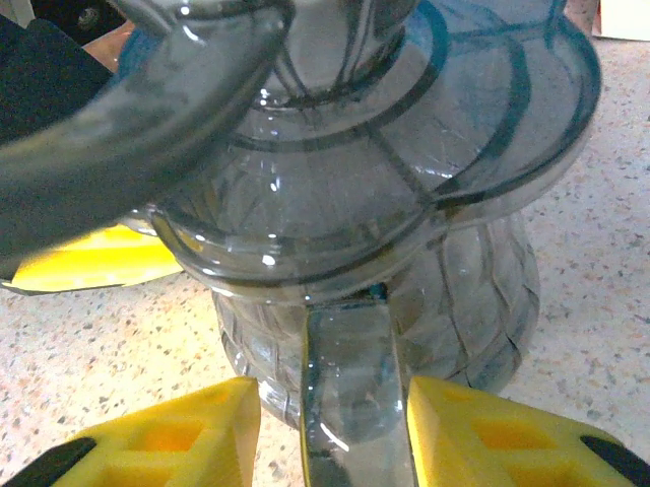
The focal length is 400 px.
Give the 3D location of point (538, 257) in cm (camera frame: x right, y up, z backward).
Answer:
(8.1, -0.4, -15.1)

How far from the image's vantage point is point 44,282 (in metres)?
0.137

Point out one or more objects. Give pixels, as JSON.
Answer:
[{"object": "clear dripper", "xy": [406, 152]}, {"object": "glass carafe", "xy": [476, 294]}]

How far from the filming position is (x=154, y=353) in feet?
0.538

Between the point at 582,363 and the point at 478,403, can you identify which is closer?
the point at 478,403

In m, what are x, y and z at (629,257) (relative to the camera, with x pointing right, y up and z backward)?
(0.111, -0.003, -0.144)

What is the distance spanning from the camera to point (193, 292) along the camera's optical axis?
0.176 metres

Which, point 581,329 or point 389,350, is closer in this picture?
point 389,350

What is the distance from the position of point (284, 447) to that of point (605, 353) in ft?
0.362

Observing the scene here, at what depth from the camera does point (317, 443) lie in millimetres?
80

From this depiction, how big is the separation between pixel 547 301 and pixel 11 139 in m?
0.166

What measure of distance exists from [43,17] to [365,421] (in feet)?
0.546

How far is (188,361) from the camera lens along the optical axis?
15.9 centimetres

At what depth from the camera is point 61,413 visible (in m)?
0.158

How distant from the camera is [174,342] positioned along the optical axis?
0.165 meters

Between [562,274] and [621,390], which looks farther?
[562,274]

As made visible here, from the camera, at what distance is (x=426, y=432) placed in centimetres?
7.7

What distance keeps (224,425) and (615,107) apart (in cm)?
21.2
